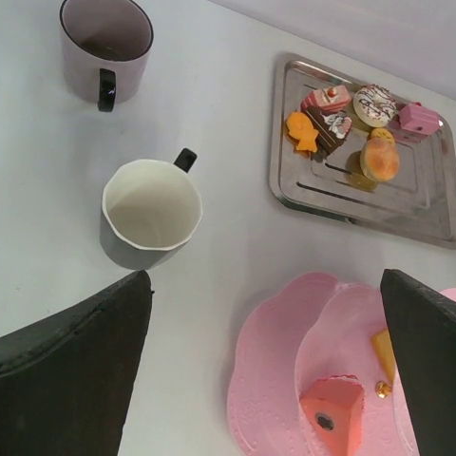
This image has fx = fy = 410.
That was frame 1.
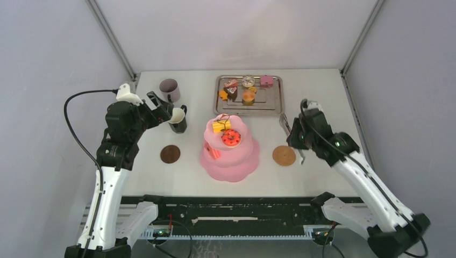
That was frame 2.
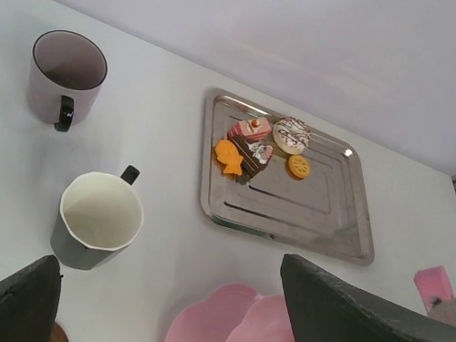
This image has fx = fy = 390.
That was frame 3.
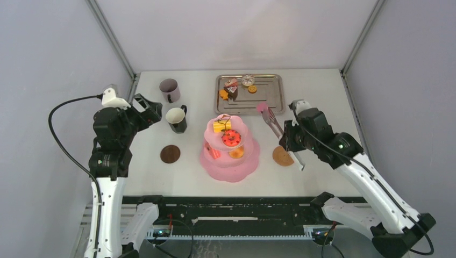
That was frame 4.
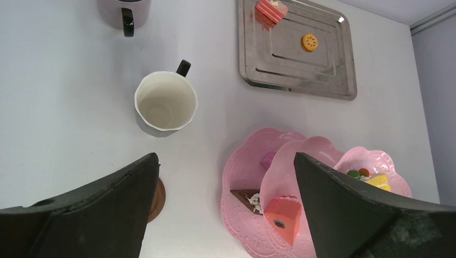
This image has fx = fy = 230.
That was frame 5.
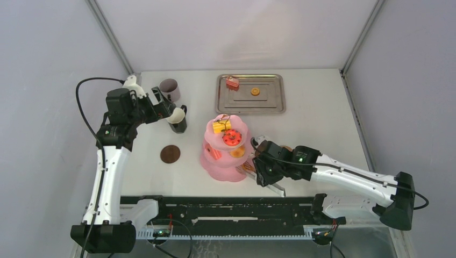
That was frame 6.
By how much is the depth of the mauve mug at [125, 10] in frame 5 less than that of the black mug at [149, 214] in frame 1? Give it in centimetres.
9.1 cm
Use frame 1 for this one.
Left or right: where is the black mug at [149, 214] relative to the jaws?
Left
